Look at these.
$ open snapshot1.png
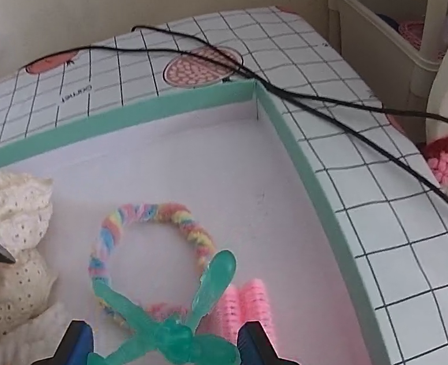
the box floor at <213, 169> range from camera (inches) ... 8.5
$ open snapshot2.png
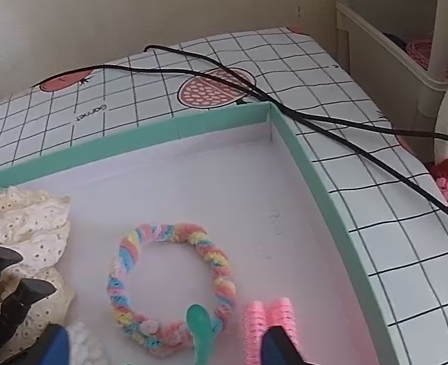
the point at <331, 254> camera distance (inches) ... 6.9
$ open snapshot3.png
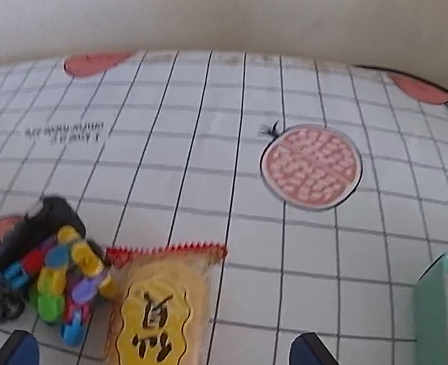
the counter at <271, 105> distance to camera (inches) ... 9.9
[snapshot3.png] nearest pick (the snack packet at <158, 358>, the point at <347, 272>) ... snack packet at <158, 358>
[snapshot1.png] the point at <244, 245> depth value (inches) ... 7.1
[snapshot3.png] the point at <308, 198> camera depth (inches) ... 7.8
